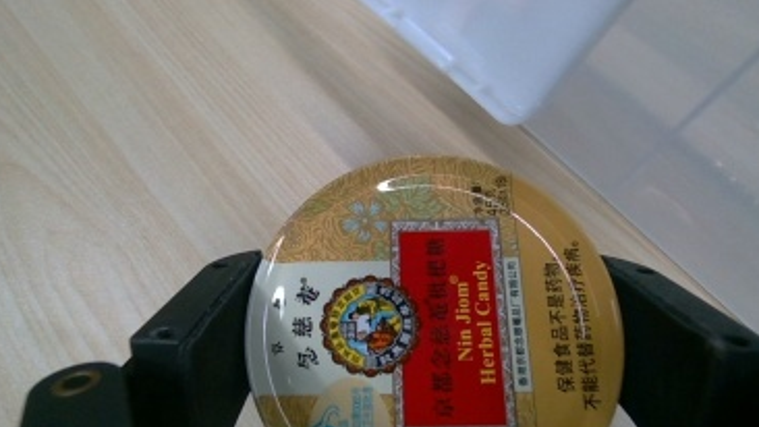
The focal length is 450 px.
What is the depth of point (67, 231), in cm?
16.1
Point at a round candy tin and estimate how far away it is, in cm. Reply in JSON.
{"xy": [436, 340], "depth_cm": 7.6}
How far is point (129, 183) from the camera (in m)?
0.167
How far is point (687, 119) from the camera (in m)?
0.176
